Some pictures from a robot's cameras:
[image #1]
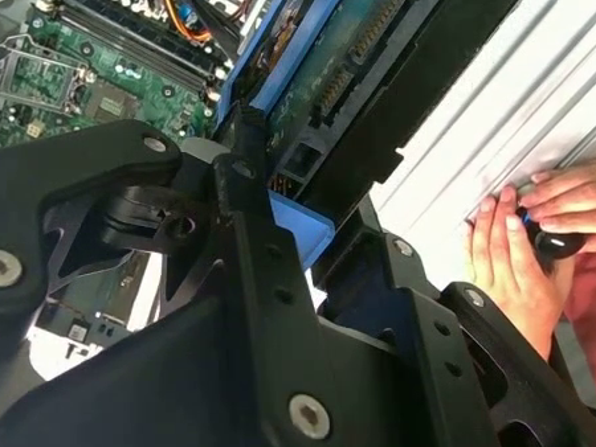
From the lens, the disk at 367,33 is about 112 millimeters away.
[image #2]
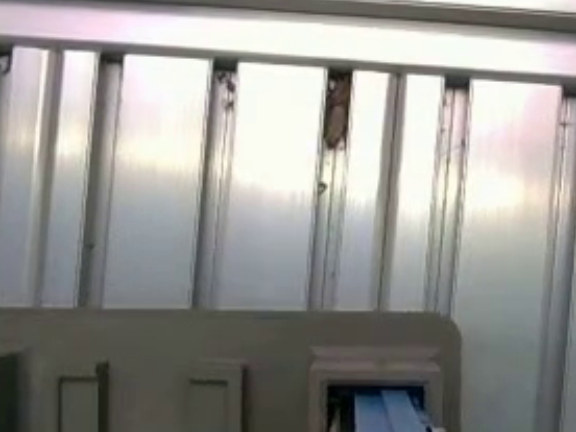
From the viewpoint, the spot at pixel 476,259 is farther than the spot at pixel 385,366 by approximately 44 millimeters.
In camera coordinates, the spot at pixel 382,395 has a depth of 224 millimeters.
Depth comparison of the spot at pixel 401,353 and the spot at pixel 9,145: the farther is the spot at pixel 9,145.
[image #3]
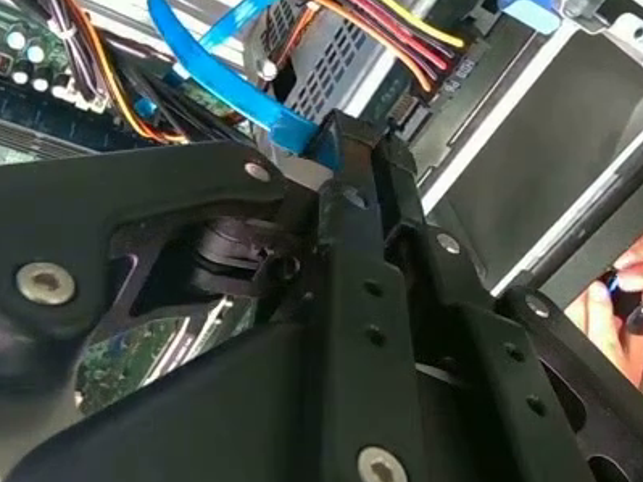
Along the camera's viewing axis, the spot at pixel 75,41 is 236 millimeters out.
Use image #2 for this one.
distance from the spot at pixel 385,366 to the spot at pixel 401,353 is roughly 26 millimeters
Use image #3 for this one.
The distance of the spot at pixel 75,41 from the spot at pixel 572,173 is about 189 millimeters.
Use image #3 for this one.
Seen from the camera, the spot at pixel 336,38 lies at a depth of 222 millimeters.
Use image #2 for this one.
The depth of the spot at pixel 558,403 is 272 millimeters.
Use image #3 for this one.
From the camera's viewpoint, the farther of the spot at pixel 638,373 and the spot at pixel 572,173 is the spot at pixel 638,373.
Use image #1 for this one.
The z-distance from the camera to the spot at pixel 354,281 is 134 millimeters.
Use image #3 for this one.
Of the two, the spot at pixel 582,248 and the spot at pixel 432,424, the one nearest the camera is the spot at pixel 432,424.
